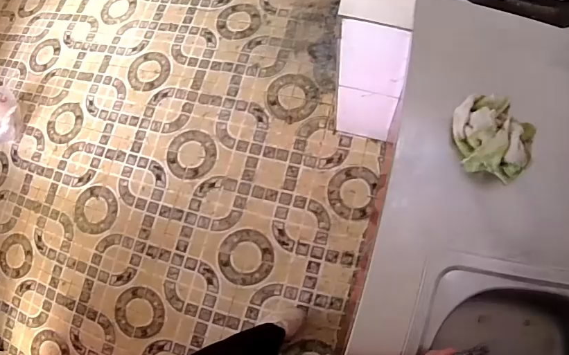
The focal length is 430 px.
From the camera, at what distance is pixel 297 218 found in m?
1.458

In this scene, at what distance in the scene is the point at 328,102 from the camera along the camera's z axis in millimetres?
1567

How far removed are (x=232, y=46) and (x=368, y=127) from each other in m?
0.687

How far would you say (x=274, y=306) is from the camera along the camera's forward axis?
4.461 ft

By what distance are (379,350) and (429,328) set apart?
0.083m

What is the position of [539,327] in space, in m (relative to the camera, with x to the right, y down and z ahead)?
(0.497, 0.301, 0.687)

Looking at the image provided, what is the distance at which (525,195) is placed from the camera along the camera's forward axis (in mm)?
646

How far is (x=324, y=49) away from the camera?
1.642 m

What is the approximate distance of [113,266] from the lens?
4.769 feet

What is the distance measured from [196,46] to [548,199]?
4.838ft

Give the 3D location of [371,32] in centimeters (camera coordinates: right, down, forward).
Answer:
(20.8, -33.5, 95.0)

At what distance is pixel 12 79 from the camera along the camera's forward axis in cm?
175.0

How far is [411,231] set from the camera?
0.628 m

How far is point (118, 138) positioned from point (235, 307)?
2.645ft

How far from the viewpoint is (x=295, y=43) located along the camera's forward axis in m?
1.682

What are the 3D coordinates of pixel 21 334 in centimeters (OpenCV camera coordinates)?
(-101.8, 65.5, 138.0)
